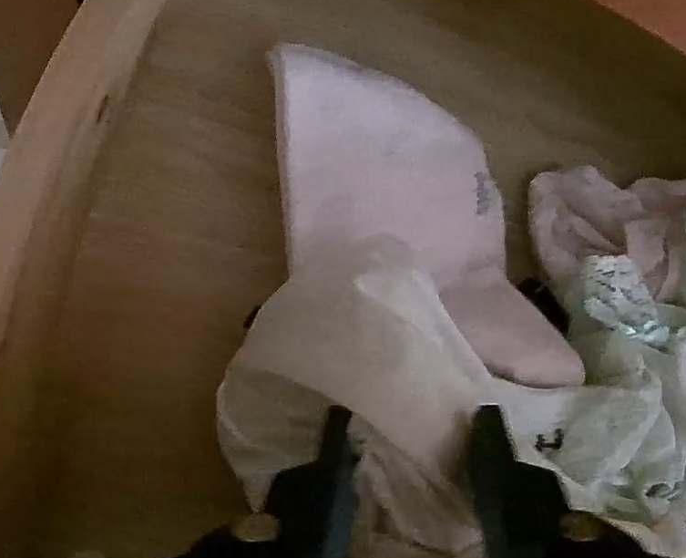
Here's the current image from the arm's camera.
(1) At which pixel can you see the wooden drawer, and how far away, in mm?
Solution: (46, 246), 125 mm
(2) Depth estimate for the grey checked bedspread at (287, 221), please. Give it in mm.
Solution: Not in view
(3) Estimate depth: point (402, 97). Give it in mm.
Solution: 186 mm
